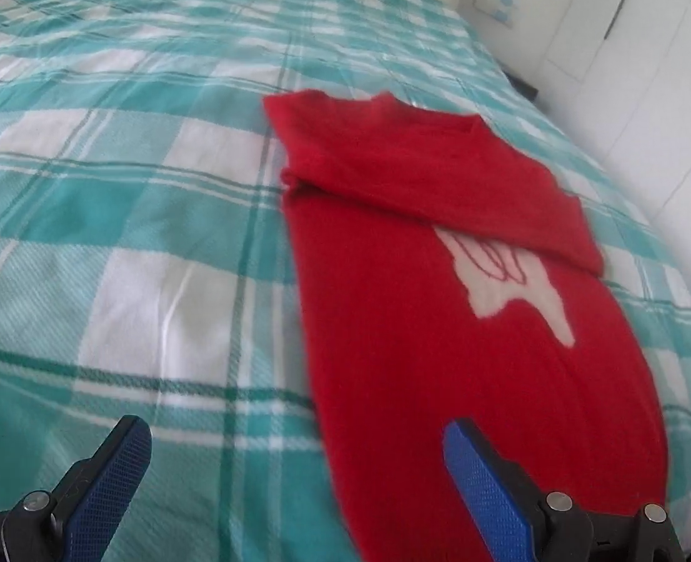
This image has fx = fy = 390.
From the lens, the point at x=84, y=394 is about 138 millimeters away.
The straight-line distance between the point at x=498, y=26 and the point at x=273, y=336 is 2104 millimeters.
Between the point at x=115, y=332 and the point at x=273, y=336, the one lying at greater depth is the point at x=273, y=336.
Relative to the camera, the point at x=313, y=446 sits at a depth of 158 millimeters.
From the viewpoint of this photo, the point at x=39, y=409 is 116 millimeters away.
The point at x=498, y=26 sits 1565 millimeters from the camera.
